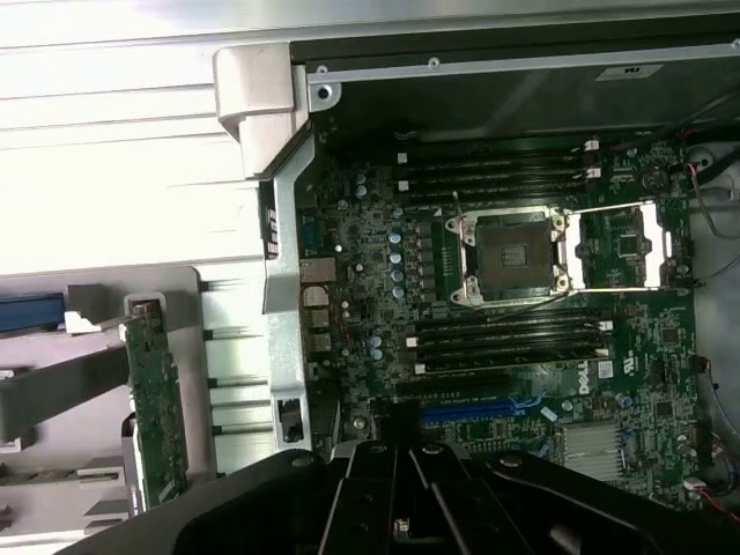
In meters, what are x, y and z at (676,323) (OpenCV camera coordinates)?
(0.246, 0.032, 0.359)

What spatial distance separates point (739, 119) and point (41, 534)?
0.64 metres

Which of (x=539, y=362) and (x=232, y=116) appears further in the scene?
(x=539, y=362)

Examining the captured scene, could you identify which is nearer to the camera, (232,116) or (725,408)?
(232,116)

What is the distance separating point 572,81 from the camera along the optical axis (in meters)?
0.24

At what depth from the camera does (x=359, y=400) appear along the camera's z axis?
35.6cm

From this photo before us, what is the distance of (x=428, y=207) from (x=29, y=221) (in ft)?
1.06

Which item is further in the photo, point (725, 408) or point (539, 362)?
point (725, 408)

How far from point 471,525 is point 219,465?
13.76 inches

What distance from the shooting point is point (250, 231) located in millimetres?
368

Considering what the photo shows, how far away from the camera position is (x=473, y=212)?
35.2 centimetres

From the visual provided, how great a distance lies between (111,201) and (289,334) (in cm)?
25.5

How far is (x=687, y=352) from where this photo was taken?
0.36m

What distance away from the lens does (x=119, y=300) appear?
1.198ft

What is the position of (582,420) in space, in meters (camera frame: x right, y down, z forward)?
(0.169, 0.109, 0.359)

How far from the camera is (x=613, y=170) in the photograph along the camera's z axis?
0.35 meters

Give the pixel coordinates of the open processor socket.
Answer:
(515,248)

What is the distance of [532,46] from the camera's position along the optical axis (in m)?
0.21
